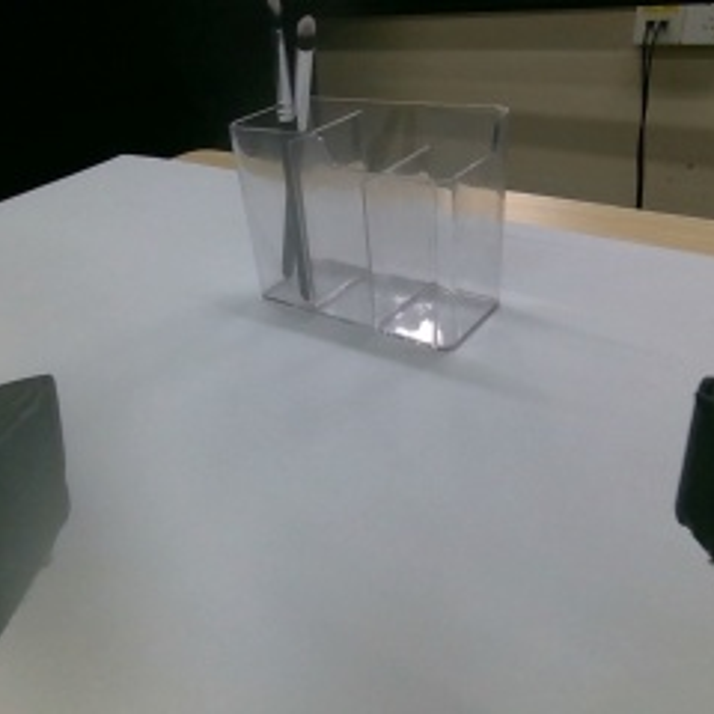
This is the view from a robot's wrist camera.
What's the depth of the pens in this frame? (in millimetres)

309

i wonder if the organizer is wider than 58 mm

Yes.

